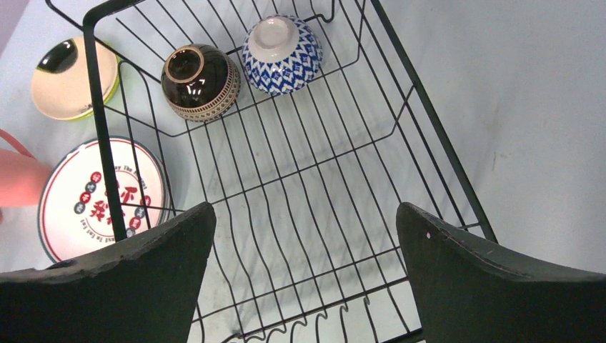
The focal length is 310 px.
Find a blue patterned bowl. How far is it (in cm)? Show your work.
Position in the image: (281, 46)
Edge pixels: (243, 55), (321, 55)
Size in pixels = 321 - 243 = 78 px
Real size ≈ 10.6 cm
Distance = focal length · real size / size in pixels = 310 · 10.6 / 78 = 42.1 cm
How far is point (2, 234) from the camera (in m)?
0.480
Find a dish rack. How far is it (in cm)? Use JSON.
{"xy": [306, 164], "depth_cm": 42.2}
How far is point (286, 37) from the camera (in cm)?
39.0
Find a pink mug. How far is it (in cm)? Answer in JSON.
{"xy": [23, 173], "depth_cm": 43.3}
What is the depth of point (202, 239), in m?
0.133
